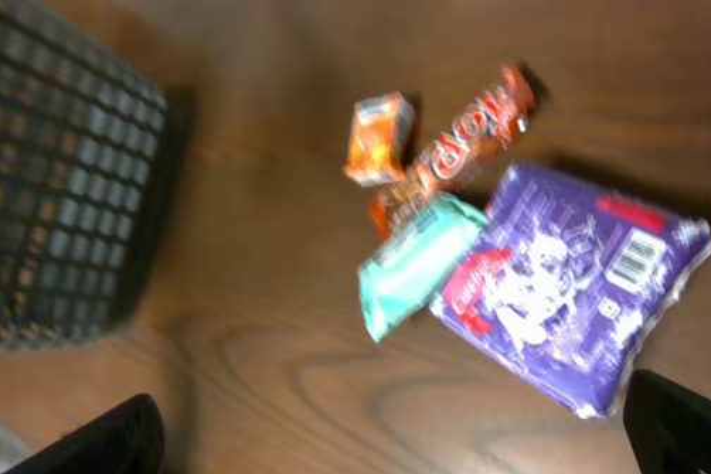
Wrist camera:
Question: The barcode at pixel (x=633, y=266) doesn't move. Which way, right or left, does the green packet at pixel (x=404, y=273) need to travel in the image to reach it?
Answer: Right.

Question: Left or right: which lateral move takes the gripper toward the purple packet at pixel (x=555, y=297)?
Answer: Right.

